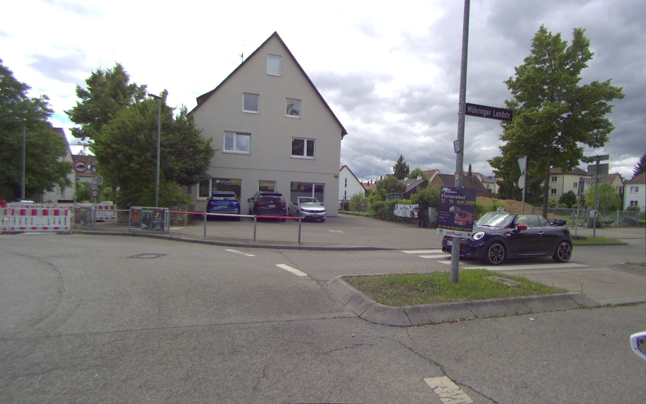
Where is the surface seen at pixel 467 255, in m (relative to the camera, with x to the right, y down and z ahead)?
(4.29, 1.46, 9.99)

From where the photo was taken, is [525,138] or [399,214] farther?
[399,214]

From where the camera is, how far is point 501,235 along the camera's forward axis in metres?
9.05

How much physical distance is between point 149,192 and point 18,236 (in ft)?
17.5

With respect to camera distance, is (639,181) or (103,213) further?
(639,181)

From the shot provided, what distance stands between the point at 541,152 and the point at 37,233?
2295cm

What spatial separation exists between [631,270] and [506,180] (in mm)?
79690

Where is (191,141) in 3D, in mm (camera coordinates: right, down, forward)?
(-7633, -3455, 18927)

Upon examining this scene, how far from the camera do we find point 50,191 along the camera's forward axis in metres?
49.9

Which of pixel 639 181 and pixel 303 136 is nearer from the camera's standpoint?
pixel 303 136

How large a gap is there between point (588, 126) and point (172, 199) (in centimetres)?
1952

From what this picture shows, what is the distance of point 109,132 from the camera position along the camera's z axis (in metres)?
17.1

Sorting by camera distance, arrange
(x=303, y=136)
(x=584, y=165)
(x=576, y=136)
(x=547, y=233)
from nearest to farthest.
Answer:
(x=547, y=233) → (x=576, y=136) → (x=584, y=165) → (x=303, y=136)

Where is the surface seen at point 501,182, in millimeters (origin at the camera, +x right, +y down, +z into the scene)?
(42178, -5065, 79490)

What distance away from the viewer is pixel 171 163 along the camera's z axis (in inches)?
677

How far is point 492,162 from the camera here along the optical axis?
16486 millimetres

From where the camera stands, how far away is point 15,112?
131ft

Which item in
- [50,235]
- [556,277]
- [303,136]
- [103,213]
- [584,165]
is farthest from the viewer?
[303,136]

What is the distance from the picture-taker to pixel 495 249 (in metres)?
9.08

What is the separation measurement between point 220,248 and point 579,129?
53.2ft

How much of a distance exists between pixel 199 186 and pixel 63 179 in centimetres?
3545

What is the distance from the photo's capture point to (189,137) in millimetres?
18755

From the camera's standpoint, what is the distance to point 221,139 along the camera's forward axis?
891 inches
